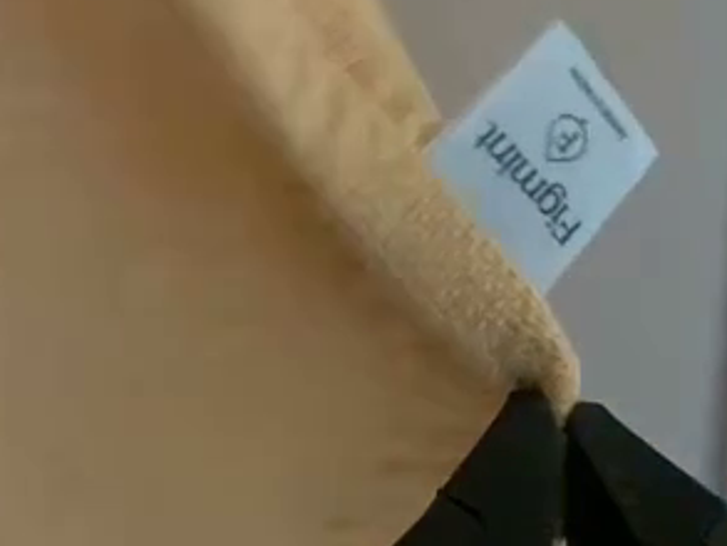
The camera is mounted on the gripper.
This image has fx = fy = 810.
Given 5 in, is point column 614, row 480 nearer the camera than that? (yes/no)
yes
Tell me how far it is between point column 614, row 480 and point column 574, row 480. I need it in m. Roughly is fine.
Estimated: 0.01 m.
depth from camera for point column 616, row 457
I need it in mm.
It's about 82 mm away.
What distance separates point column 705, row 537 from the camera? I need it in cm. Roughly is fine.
Roughly 6 cm from the viewpoint.
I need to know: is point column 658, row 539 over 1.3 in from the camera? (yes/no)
yes
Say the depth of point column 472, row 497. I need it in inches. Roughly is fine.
Estimated at 3 in.
